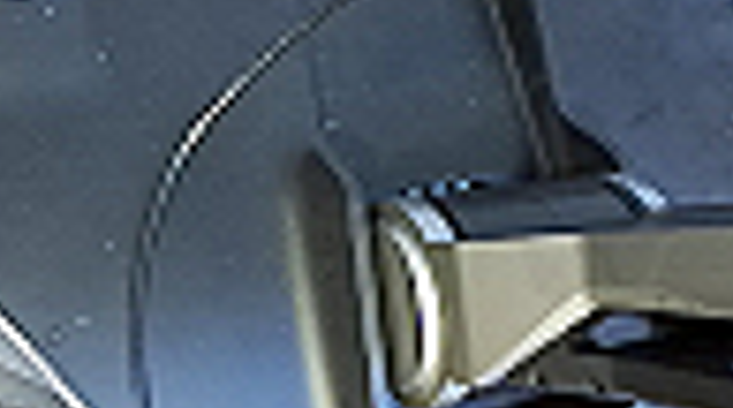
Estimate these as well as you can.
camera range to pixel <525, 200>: 40.3 centimeters
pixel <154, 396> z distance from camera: 37.2 centimeters
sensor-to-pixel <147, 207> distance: 39.3 centimeters
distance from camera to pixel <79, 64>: 39.5 centimeters
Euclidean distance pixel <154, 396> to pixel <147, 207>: 11.0 centimeters
